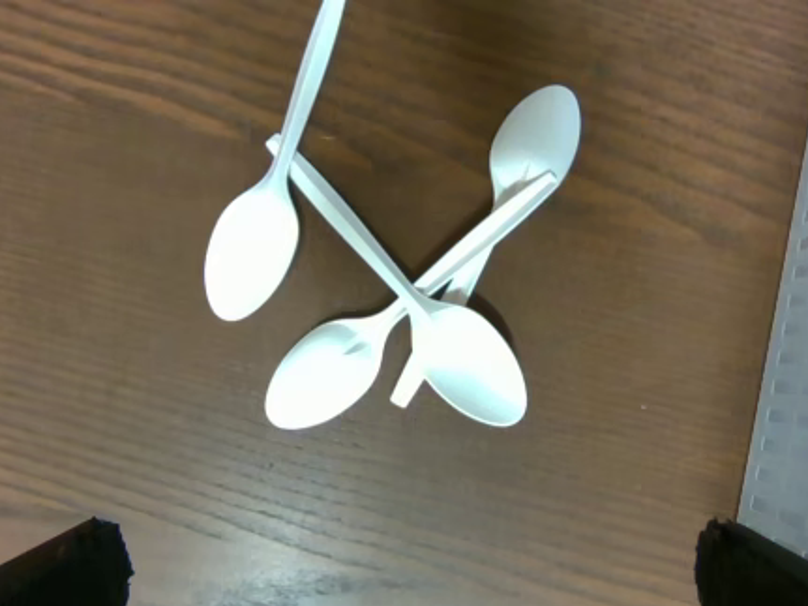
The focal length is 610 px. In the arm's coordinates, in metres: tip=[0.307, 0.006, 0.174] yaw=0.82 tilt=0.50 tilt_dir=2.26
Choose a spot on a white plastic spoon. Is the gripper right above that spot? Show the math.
White plastic spoon: pixel (323, 378)
Going straight down, the gripper lands at: (372, 428)
Error right in the image ~ -0.022 m
Error up in the image ~ 0.023 m
Image right, in the arm's axes = (cos(yaw), sin(yaw)) = (cos(0.82), sin(0.82)) = (0.682, 0.731)
Image up, in the arm's axes = (-sin(yaw), cos(yaw)) = (-0.731, 0.682)
Move = error right * image right + error up * image up = -0.022 * (0.682, 0.731) + 0.023 * (-0.731, 0.682) = (-0.032, 0.000) m
Goal = tip + move = (0.307, 0.006) + (-0.032, 0.000) = (0.275, 0.006) m
Distance to move = sqrt((-0.032)**2 + 0.000**2) = 0.032 m
Lined up (within 0.02 m)? 0.032 >= 0.02, so no
